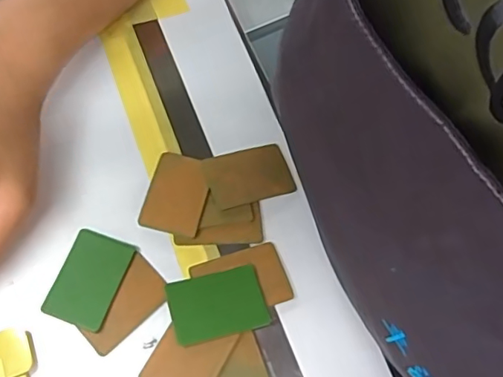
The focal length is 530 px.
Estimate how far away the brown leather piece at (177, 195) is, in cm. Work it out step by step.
Edge pixels: (187, 156), (165, 232)
Actual size ≈ 4.7 cm
Apparent size = √((187 - 165)² + (232 - 156)²) = 79 px
Depth = focal length × actual size / apparent size = 530 × 4.7 / 79 = 31.5 cm
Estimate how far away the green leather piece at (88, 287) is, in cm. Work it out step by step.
Edge pixels: (108, 236), (67, 322)
Actual size ≈ 5.4 cm
Apparent size = √((108 - 67)² + (322 - 236)²) = 95 px
Depth = focal length × actual size / apparent size = 530 × 5.4 / 95 = 30.1 cm
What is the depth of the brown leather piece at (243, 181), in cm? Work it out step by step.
Edge pixels: (208, 186), (287, 165)
Actual size ≈ 5.0 cm
Apparent size = √((287 - 208)² + (186 - 165)²) = 82 px
Depth = focal length × actual size / apparent size = 530 × 5.0 / 82 = 32.3 cm
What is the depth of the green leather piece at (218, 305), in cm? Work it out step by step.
Edge pixels: (171, 316), (263, 293)
Actual size ≈ 5.2 cm
Apparent size = √((263 - 171)² + (316 - 293)²) = 95 px
Depth = focal length × actual size / apparent size = 530 × 5.2 / 95 = 29.0 cm
